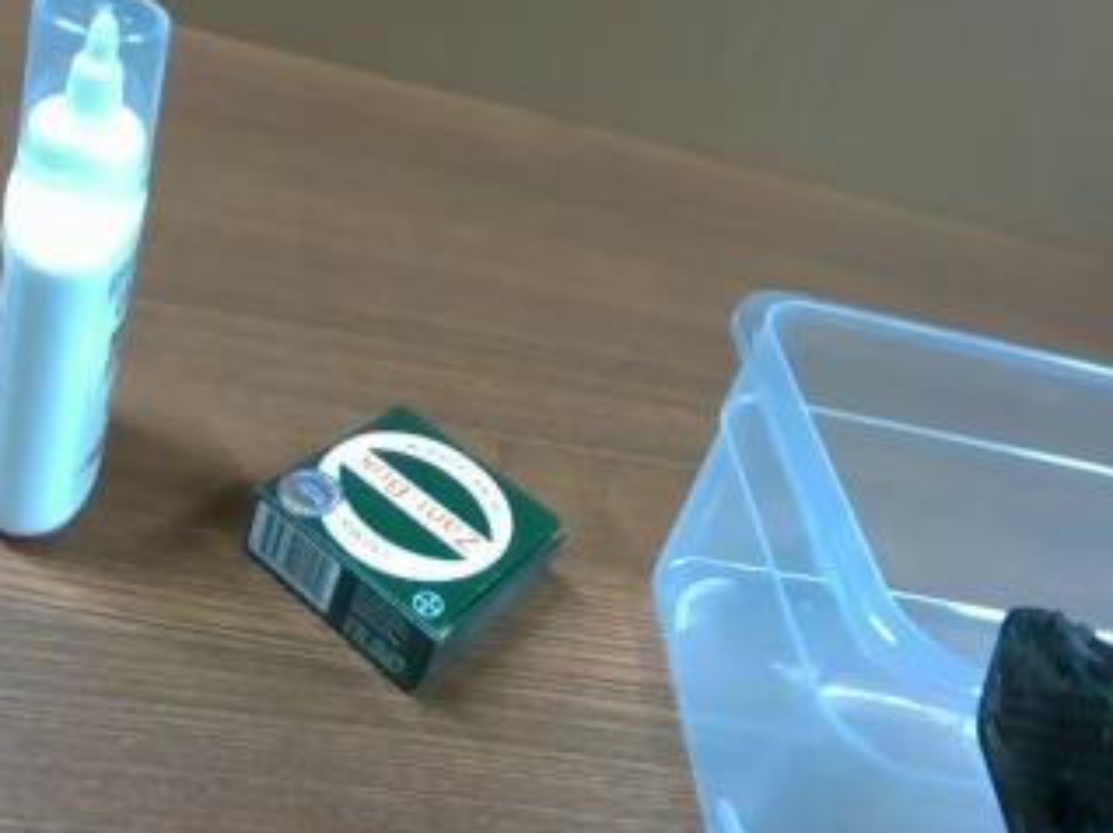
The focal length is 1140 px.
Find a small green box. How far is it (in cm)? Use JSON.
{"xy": [400, 537], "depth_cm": 29.8}
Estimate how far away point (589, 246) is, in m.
0.516
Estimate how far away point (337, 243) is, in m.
0.460
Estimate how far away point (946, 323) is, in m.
0.550
